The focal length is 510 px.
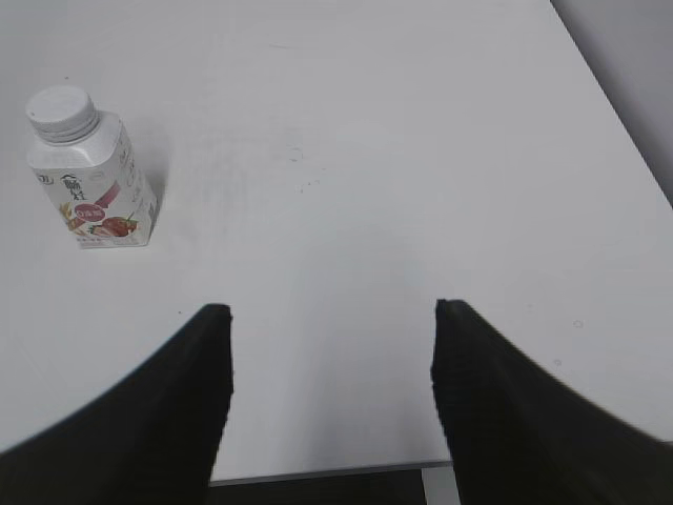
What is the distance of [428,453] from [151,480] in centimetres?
29.5

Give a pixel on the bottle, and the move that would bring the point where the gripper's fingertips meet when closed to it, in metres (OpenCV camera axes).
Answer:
(93,184), offset (-0.170, -0.059, 0.240)

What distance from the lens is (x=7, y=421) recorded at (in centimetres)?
34.2

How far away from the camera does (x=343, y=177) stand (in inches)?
18.73

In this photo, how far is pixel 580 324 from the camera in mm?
390

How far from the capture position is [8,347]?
0.37m

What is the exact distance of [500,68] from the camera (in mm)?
576

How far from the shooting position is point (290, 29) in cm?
61.5

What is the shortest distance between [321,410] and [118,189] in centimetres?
21.4

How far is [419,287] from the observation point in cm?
40.7

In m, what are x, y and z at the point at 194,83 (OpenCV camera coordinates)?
(-0.155, -0.160, 0.554)

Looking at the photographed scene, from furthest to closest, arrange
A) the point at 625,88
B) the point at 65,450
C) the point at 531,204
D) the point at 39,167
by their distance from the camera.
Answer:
the point at 625,88
the point at 531,204
the point at 39,167
the point at 65,450

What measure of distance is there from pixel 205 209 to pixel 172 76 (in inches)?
7.70

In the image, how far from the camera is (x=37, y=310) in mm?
391

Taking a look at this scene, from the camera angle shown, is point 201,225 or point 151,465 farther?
point 201,225

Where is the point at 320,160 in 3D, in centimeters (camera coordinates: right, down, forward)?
(-1.8, -6.9, 48.9)

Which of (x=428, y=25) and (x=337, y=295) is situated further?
(x=428, y=25)

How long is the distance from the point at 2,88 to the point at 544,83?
1.884ft
